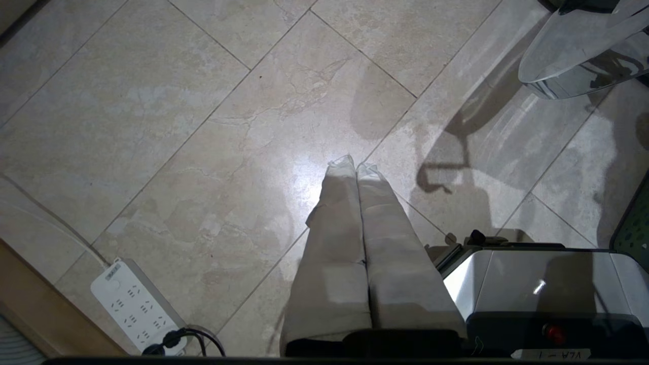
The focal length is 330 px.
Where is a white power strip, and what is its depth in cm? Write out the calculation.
Position in the image: (135, 306)
Endpoints: (107, 269), (163, 337)
Size in the image = √((163 − 107)² + (337 − 269)²) = 88 px
Real size ≈ 19.1 cm
Distance from the camera = focal length × real size / size in the image = 330 × 19.1 / 88 = 71.6 cm
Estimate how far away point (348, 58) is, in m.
0.77
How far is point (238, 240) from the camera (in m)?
0.73
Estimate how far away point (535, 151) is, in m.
0.76
